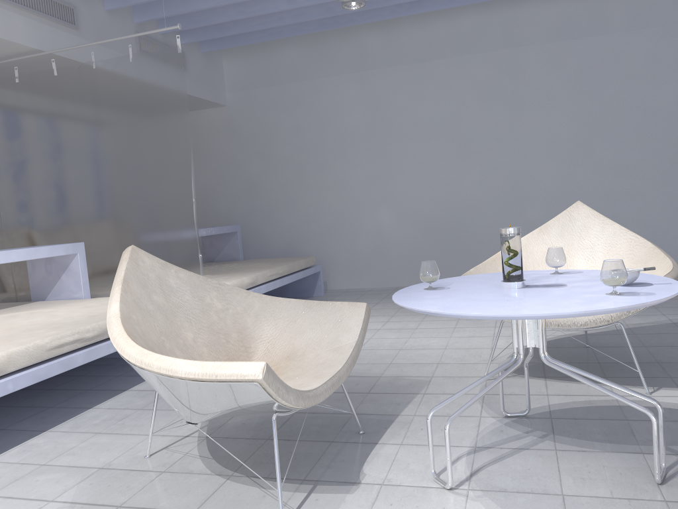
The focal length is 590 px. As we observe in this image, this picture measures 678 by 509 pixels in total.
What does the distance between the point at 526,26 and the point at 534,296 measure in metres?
4.40

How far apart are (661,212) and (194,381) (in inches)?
192

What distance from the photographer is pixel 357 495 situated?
5.54 feet

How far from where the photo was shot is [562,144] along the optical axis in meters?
5.29

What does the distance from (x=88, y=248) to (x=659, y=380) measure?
3.31 m

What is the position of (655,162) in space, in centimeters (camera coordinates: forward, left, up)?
(509, -275, 80)

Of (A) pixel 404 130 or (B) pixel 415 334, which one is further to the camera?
(A) pixel 404 130

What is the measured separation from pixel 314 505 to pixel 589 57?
484 cm

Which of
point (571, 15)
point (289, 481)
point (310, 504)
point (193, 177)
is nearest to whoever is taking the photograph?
point (310, 504)

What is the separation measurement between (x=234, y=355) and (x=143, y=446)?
518 millimetres

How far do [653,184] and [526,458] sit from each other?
13.5 ft

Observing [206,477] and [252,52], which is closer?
[206,477]

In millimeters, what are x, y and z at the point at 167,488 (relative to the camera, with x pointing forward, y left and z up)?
(1840, 536, -731)

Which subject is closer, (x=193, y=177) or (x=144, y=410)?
(x=144, y=410)

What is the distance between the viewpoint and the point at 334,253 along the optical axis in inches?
237

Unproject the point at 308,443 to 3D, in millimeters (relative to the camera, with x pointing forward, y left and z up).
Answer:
(2099, 108, -673)

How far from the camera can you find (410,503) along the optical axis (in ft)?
5.31

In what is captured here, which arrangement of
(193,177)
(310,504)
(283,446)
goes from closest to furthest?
(310,504)
(283,446)
(193,177)

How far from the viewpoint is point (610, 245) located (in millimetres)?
2779

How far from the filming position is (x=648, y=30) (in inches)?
197

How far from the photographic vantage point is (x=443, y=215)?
18.6ft

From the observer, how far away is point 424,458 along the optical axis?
1.89 meters

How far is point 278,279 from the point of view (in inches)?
186
